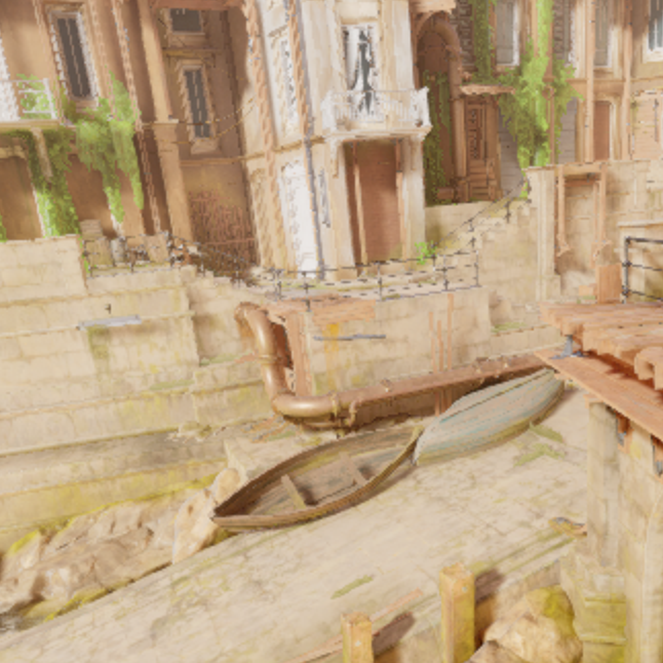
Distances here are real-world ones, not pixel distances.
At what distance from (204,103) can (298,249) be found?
6.88 metres

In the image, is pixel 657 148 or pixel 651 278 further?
pixel 657 148

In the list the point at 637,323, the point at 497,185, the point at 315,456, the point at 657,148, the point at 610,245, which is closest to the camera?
the point at 637,323

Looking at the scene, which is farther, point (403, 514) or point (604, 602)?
point (403, 514)

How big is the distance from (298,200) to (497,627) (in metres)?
17.7

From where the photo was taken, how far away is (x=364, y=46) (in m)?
23.1

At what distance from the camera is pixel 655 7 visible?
2988 cm

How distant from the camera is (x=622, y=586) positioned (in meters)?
9.34

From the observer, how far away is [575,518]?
12.0 meters

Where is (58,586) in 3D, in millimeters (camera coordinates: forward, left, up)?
(15799, 6629, -6283)

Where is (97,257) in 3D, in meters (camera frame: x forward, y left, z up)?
(23.67, 7.84, 2.29)

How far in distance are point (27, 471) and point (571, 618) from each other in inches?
555

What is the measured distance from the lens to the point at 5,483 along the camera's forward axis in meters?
17.4

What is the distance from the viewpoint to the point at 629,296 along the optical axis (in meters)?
9.69

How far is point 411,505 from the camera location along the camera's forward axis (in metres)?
14.4

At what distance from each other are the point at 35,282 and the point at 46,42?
28.8ft

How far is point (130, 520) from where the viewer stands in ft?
55.4

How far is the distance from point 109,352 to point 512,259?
517 inches

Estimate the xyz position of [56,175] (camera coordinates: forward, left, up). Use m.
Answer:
(23.51, 8.94, 4.89)

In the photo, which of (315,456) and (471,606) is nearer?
(471,606)

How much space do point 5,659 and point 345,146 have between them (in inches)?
695

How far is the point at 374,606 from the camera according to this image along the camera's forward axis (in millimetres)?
11273

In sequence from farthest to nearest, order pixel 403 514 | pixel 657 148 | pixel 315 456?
pixel 657 148
pixel 315 456
pixel 403 514
